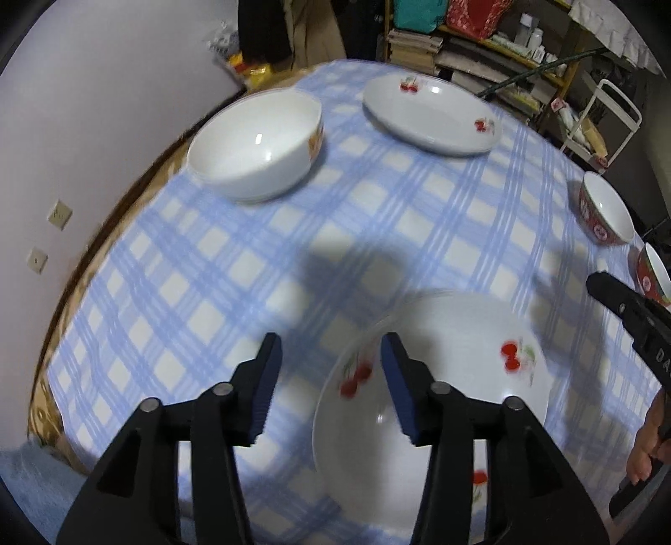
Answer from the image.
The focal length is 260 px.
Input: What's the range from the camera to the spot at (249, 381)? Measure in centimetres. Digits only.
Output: 8
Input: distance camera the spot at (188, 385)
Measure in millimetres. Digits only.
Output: 176
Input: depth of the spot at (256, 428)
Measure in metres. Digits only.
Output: 0.07
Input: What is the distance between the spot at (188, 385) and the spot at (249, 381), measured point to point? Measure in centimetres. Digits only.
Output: 14
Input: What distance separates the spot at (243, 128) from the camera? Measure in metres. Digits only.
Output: 0.24
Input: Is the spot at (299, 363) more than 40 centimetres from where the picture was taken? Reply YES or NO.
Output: NO.
